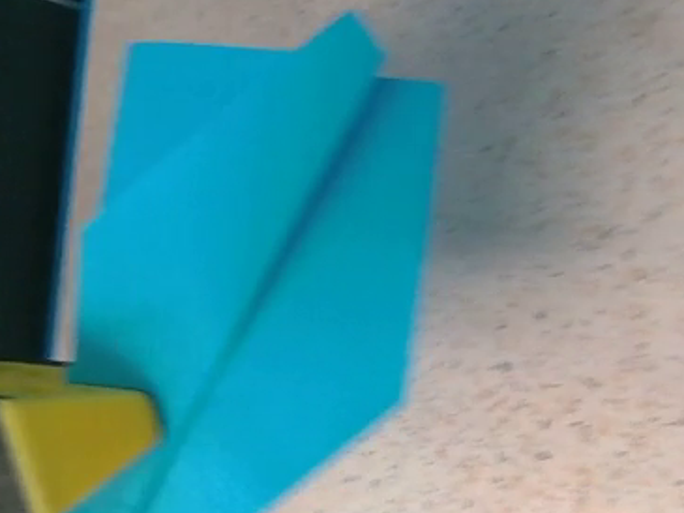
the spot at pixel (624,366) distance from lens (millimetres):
251
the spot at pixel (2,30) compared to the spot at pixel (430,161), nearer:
spot at pixel (430,161)
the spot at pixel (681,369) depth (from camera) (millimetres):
235
